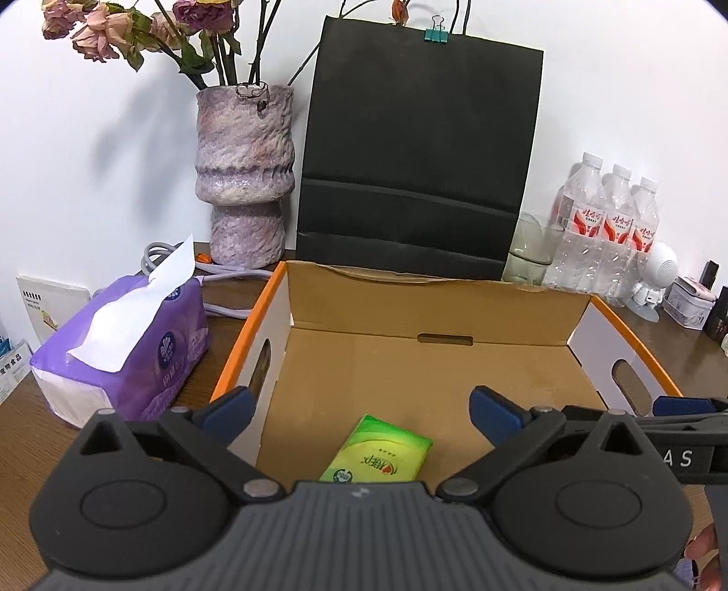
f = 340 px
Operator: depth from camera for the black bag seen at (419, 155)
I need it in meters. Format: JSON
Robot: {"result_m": 0.342}
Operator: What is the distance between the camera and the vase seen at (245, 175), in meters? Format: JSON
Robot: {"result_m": 0.360}
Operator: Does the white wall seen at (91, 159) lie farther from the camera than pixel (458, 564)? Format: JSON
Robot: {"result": true}
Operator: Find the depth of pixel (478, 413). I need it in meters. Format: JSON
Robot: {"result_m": 0.129}
